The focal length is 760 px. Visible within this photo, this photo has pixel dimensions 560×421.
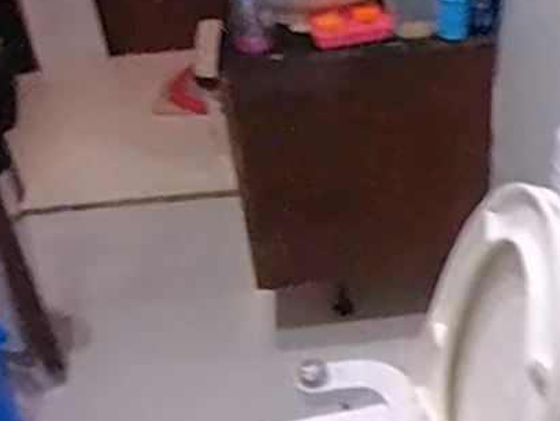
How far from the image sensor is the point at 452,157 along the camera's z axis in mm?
1575

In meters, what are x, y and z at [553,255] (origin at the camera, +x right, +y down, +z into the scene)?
(0.250, 0.041, 0.675)

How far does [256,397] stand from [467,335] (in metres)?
1.130

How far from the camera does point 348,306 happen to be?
1.864 meters

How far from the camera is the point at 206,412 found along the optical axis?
1983 millimetres

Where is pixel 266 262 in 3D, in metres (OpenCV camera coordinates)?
(-0.029, 0.122, 1.810)

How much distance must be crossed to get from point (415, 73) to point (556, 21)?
0.303 m

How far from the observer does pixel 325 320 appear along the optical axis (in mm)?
1883

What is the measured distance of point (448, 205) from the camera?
65.25 inches

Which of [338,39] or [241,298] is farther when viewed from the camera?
[241,298]

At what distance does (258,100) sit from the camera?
57.52 inches

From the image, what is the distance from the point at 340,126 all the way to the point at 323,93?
9.1 cm

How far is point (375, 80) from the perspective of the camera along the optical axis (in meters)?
1.473

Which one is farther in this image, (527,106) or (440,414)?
(527,106)

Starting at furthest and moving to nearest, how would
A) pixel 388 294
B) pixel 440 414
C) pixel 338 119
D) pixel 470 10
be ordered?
pixel 388 294 → pixel 338 119 → pixel 470 10 → pixel 440 414

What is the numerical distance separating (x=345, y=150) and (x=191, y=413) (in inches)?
33.51

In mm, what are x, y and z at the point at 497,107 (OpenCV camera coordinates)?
(404, -191, 1377)

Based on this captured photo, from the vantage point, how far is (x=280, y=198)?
5.491 ft

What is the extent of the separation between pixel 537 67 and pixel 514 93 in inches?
2.63

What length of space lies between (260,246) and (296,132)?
0.363 meters

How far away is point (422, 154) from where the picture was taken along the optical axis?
157.4 centimetres

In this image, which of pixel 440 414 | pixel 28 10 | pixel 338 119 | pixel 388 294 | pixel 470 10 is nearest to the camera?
pixel 440 414

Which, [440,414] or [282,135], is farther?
[282,135]
